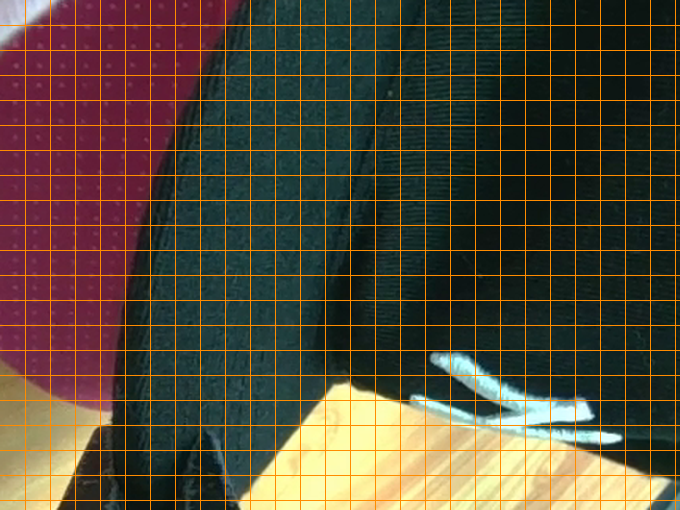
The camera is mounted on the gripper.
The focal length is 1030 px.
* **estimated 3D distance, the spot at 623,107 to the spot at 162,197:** 3.5in
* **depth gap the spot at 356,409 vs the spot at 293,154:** 9.8in
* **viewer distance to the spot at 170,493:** 4.5in
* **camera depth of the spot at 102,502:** 4.3in
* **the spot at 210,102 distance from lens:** 4.7in
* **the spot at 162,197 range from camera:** 4.7in
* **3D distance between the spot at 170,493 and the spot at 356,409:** 11.3in
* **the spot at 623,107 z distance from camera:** 7.0in
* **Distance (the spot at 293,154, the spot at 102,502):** 2.3in
